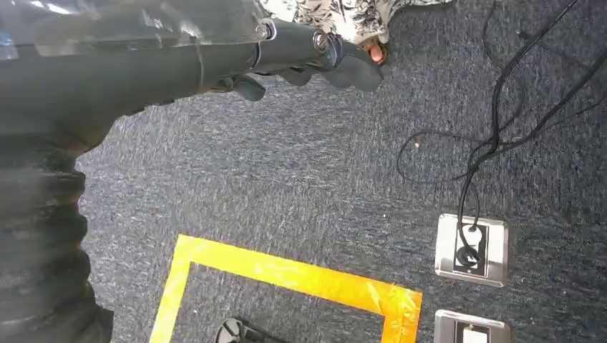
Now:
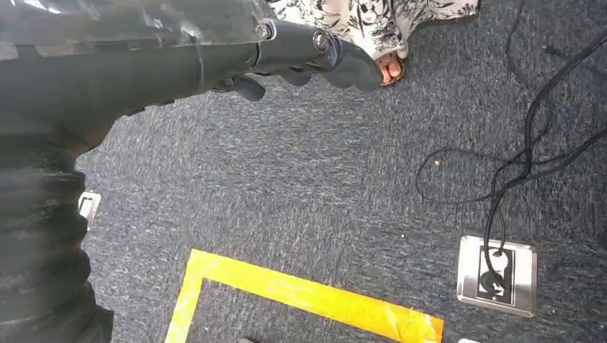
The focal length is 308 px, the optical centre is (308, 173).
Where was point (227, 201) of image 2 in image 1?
[213, 186]
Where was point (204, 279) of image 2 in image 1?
[192, 263]
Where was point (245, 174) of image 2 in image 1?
[231, 159]
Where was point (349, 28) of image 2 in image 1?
[331, 13]
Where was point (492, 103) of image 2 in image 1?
[469, 87]
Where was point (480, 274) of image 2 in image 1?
[456, 249]
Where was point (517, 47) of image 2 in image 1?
[493, 32]
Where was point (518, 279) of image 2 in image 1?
[491, 252]
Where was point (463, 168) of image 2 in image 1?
[441, 149]
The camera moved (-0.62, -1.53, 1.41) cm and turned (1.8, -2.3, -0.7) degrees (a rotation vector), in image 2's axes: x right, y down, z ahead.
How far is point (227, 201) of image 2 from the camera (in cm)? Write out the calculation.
In image 1: (213, 186)
Lens distortion: small
Corrected for the turn = (213, 186) rotated by (-1.8, 2.3, 0.7) degrees = (226, 194)
Disparity in y = 194 - 201 = -7 px, too small to triangulate
Depth ≈ 76.5 cm
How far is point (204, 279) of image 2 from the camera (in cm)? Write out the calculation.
In image 1: (192, 263)
Lens distortion: small
Corrected for the turn = (192, 263) rotated by (-1.8, 2.3, 0.7) degrees = (204, 271)
Disparity in y = 271 - 279 = -8 px, too small to triangulate
Depth ≈ 72.9 cm
